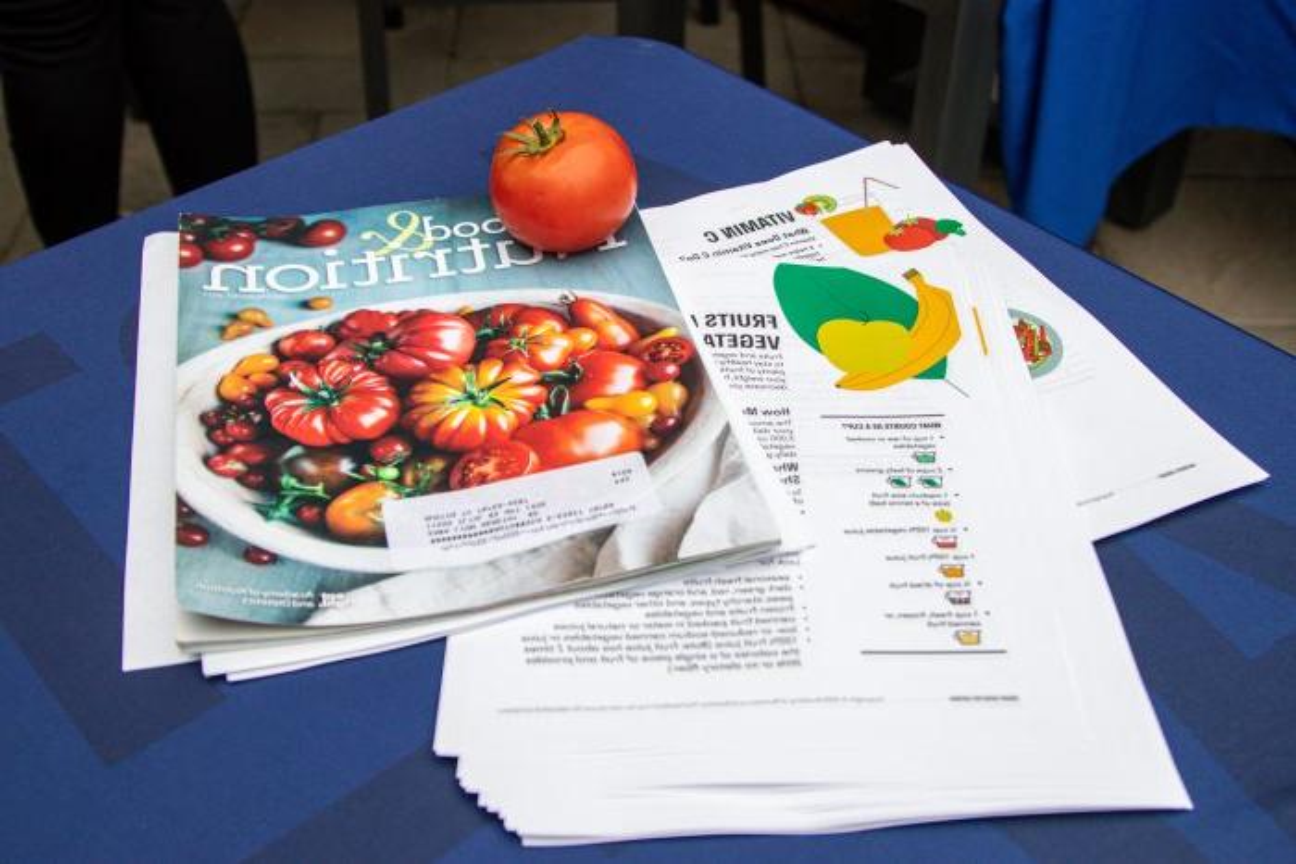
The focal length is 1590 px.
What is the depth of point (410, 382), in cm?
63.9
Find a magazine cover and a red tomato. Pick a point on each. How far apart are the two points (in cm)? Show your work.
Magazine cover: at (437, 420), depth: about 62.3 cm
Red tomato: at (563, 182), depth: about 68.3 cm
Difference across the image: about 11.3 cm
Depth difference = 68.3 - 62.3 = 6.0 cm
Total distance = sqrt(difference across the image^2 + depth difference^2) = sqrt(11.3^2 + 6.0^2) = 12.8 cm
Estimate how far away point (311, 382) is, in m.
0.64
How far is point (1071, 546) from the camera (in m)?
0.59
